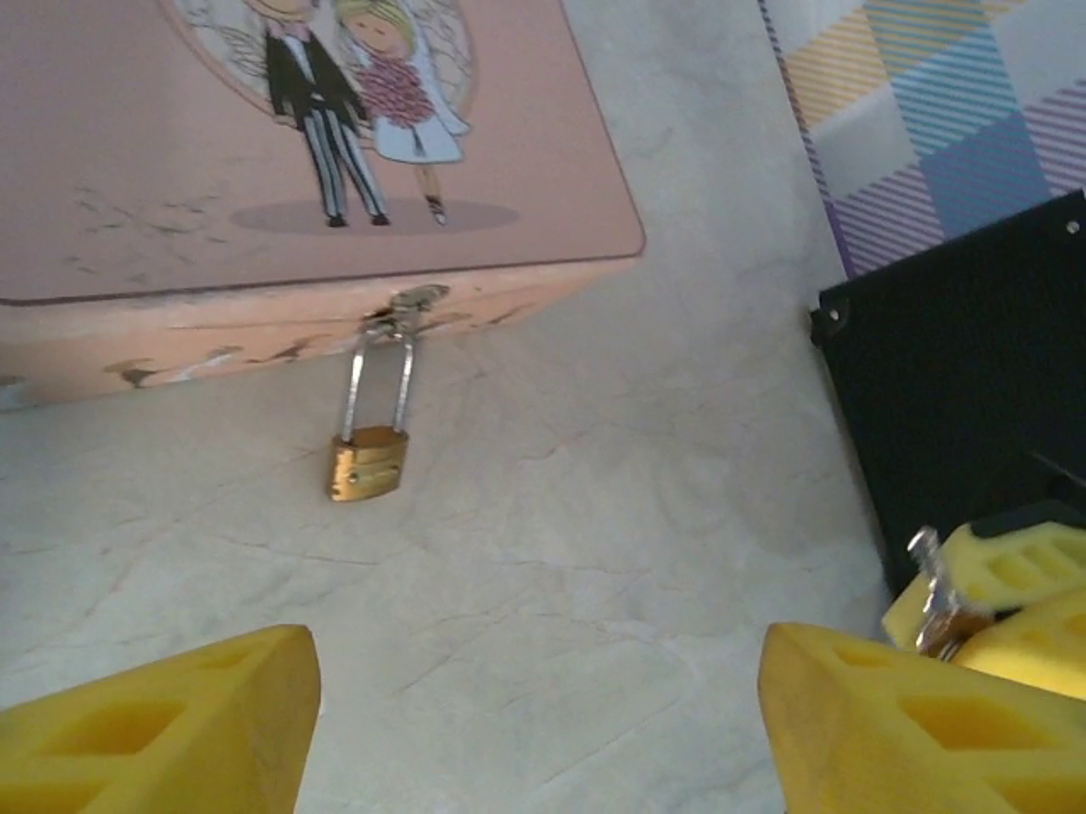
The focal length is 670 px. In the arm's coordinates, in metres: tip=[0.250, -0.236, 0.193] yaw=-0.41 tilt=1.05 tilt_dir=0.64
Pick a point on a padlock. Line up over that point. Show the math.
Padlock: pixel (369, 463)
Where the gripper would land: (188, 676)
Offset right in the picture ~ 0.044 m
Offset up in the picture ~ 0.076 m
Picture right, in the arm's axes = (cos(yaw), sin(yaw)) = (cos(-0.41), sin(-0.41)) = (0.917, -0.399)
Picture up, in the arm's axes = (-sin(yaw), cos(yaw)) = (0.399, 0.917)
Move = offset right * picture right + offset up * picture up = 0.044 * (0.917, -0.399) + 0.076 * (0.399, 0.917) = (0.071, 0.052) m
Target = tip + move = (0.250, -0.236) + (0.071, 0.052) = (0.321, -0.184) m
Distance to move = sqrt(0.071**2 + 0.052**2) = 0.088 m
Lined up before the move (within 0.02 m)? 0.088 >= 0.02, so no
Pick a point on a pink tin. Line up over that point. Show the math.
Pink tin: pixel (543, 170)
Where the gripper would land: (188, 676)
Offset right in the picture ~ 0.072 m
Offset up in the picture ~ 0.184 m
Picture right, in the arm's axes = (cos(yaw), sin(yaw)) = (cos(-0.41), sin(-0.41)) = (0.917, -0.399)
Picture up, in the arm's axes = (-sin(yaw), cos(yaw)) = (0.399, 0.917)
Move = offset right * picture right + offset up * picture up = 0.072 * (0.917, -0.399) + 0.184 * (0.399, 0.917) = (0.139, 0.140) m
Target = tip + move = (0.250, -0.236) + (0.139, 0.140) = (0.389, -0.096) m
Distance to move = sqrt(0.139**2 + 0.140**2) = 0.197 m
Lined up before the move (within 0.02 m)? 0.197 >= 0.02, so no
